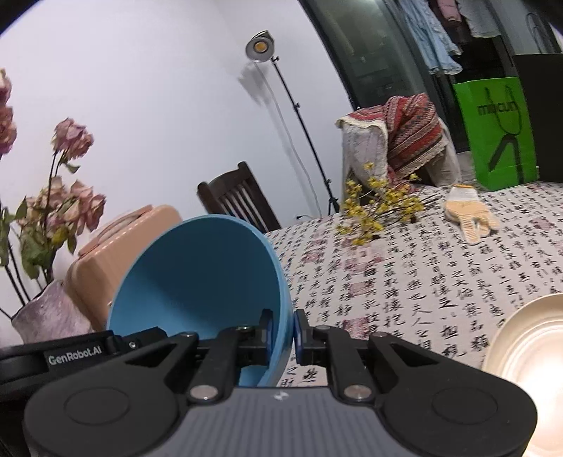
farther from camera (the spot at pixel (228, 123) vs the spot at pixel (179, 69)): the spot at pixel (228, 123)
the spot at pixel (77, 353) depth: 4.0in
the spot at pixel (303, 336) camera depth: 4.0in
